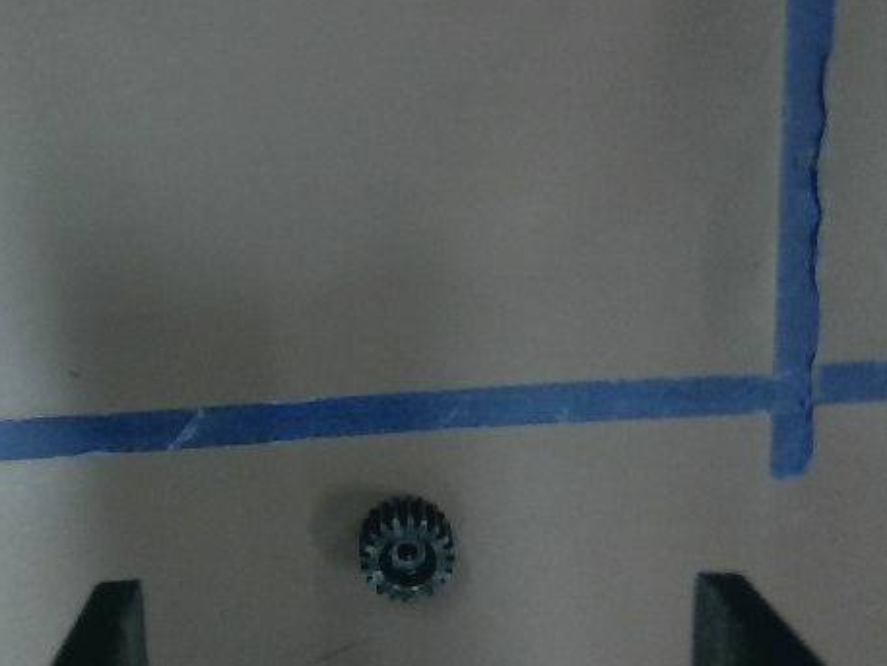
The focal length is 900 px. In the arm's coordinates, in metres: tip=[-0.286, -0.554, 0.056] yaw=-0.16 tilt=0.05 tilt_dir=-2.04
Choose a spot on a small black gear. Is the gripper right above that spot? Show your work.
Small black gear: pixel (404, 536)
Where the gripper would land: (400, 482)
Offset right in the image ≈ 0.001 m
Offset up in the image ≈ -0.013 m
Image right, in the arm's axes = (cos(yaw), sin(yaw)) = (cos(-0.16), sin(-0.16)) = (0.987, -0.159)
Image up, in the arm's axes = (-sin(yaw), cos(yaw)) = (0.159, 0.987)
Move = offset right × image right + offset up × image up = 0.001 × (0.987, -0.159) + (-0.013) × (0.159, 0.987) = (-0.001, -0.013) m
New position = tip + move = (-0.286, -0.554) + (-0.001, -0.013) = (-0.287, -0.567) m
Length of the move = √((-0.001)² + (-0.013)²) = 0.013 m
Lined up (within 0.02 m)? 0.013 < 0.02, so yes
